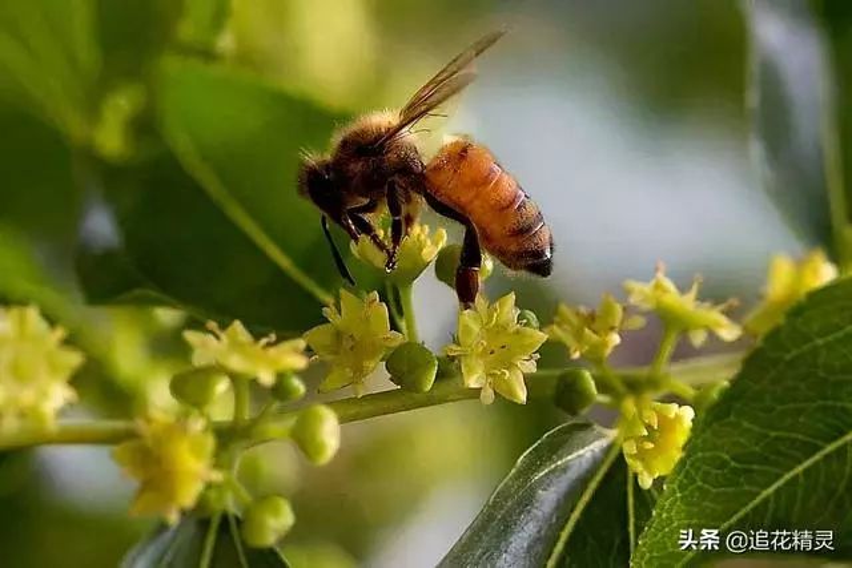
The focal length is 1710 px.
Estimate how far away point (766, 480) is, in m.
0.080
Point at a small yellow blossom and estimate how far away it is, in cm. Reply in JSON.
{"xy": [246, 353], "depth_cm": 7.5}
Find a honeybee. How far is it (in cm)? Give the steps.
Pixel: (437, 182)
Edge pixels: (333, 142), (551, 238)
Apparent span = sqrt((551 - 333)^2 + (238 - 142)^2) = 238 px
Real span: about 1.2 cm
Depth = focal length * real span / apparent span = 1710 * 1.2 / 238 = 8.6 cm
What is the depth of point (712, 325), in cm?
8.5
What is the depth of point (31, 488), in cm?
10.3
